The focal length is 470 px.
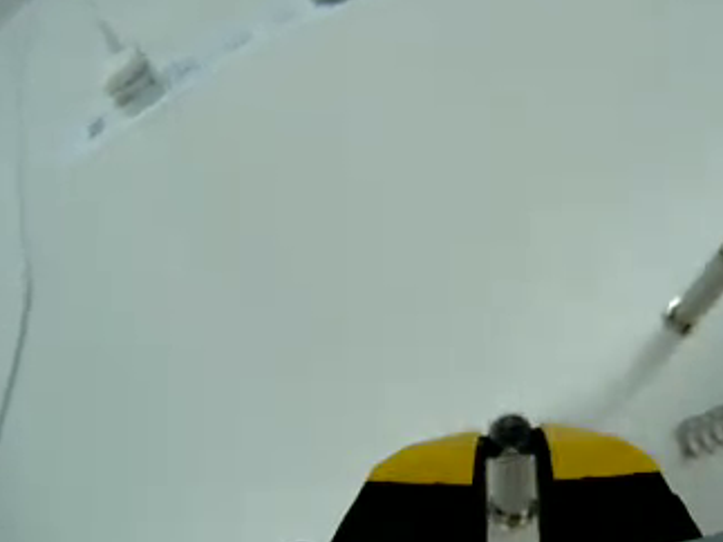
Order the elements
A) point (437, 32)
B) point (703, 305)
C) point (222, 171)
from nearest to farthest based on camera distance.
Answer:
point (703, 305) → point (222, 171) → point (437, 32)

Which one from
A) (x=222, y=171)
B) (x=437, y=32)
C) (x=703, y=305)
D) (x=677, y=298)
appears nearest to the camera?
(x=703, y=305)

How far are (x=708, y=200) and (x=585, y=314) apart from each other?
0.301 feet

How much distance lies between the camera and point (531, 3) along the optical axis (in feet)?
0.918

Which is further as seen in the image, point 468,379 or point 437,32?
point 437,32

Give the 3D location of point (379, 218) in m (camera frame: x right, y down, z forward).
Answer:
(0.008, -0.024, 0.220)

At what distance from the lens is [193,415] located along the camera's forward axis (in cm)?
19.5

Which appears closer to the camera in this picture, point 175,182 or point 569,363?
point 569,363

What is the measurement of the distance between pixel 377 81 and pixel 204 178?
11.5 cm

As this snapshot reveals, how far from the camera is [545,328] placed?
17.8 centimetres

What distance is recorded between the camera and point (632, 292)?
0.571 ft

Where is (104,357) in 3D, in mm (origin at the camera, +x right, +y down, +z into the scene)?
(-136, 47, 219)

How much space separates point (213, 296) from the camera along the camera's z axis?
0.721ft

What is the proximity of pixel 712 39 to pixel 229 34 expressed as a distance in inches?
14.26

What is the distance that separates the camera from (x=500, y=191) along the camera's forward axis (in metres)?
0.212

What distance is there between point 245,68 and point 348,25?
3.06 inches

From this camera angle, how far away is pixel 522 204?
0.205m

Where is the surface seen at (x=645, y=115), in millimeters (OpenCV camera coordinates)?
(152, -84, 214)

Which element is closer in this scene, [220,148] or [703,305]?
[703,305]

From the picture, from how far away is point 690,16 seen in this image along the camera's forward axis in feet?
0.814

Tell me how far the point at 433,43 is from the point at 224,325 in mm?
207

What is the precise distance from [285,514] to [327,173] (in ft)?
0.524

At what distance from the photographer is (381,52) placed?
279mm
